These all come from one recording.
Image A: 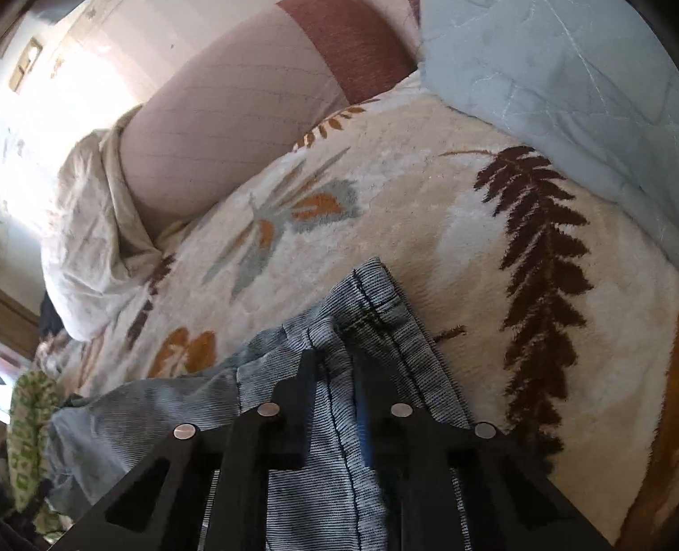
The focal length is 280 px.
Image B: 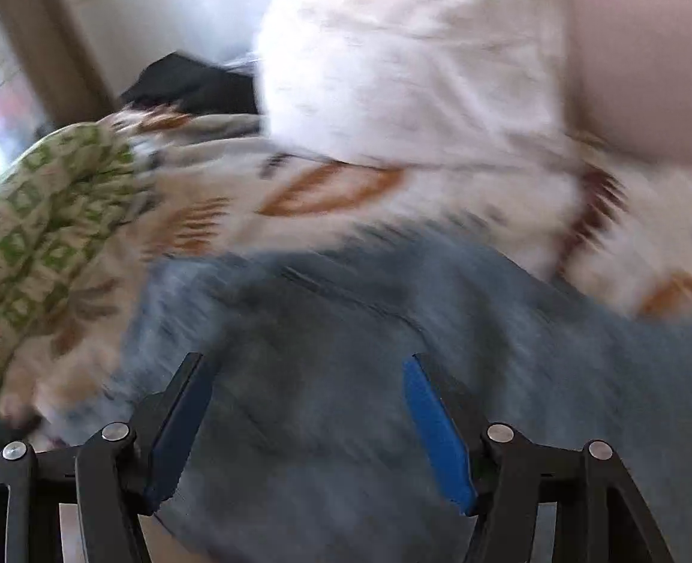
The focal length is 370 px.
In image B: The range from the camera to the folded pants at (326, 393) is 8 in.
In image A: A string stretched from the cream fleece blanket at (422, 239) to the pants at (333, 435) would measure 4 in.
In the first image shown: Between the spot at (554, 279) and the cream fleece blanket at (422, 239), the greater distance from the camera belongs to the cream fleece blanket at (422, 239).
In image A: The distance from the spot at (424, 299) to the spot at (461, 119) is 7 in.
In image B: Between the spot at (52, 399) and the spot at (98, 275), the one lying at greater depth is the spot at (98, 275).
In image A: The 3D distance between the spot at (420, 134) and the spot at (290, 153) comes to 6 in.
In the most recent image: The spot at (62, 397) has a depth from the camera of 10 in.
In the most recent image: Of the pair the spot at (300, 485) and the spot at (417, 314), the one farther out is the spot at (417, 314).
